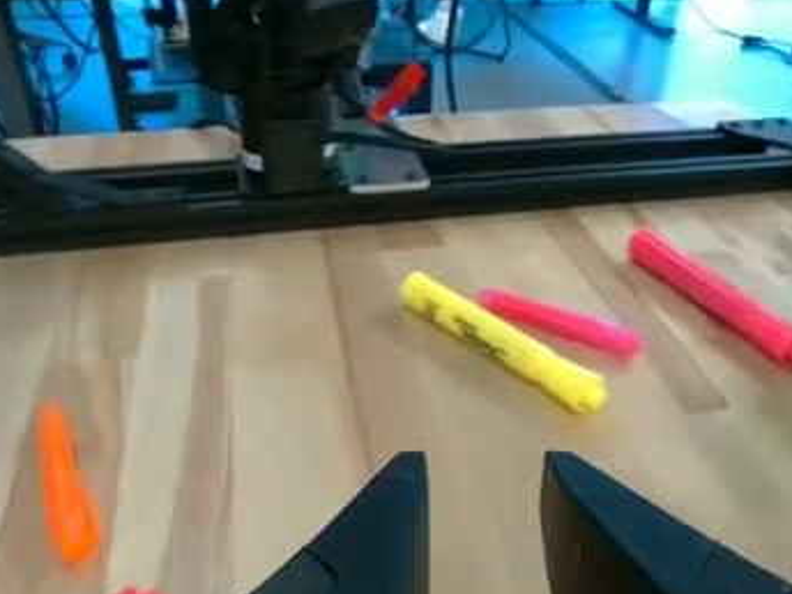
Query: In the camera's view, which direction should the gripper travel to reach the pink marker at (581, 330), left or right?
Result: Right
Query: With x increasing rightward, is the step dx from the pink marker at (581, 330) to the image centre positive?
Result: No
Query: Reading the photo as a north-up map, which of the pink marker at (581, 330) or the orange marker at (74, 530) would you reach first when walking in from its southern edge?
Result: The orange marker
